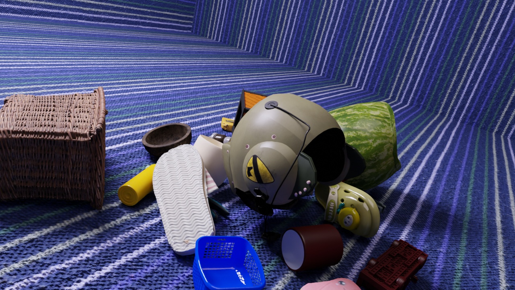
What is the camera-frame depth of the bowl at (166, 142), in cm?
91.5
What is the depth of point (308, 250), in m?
0.626
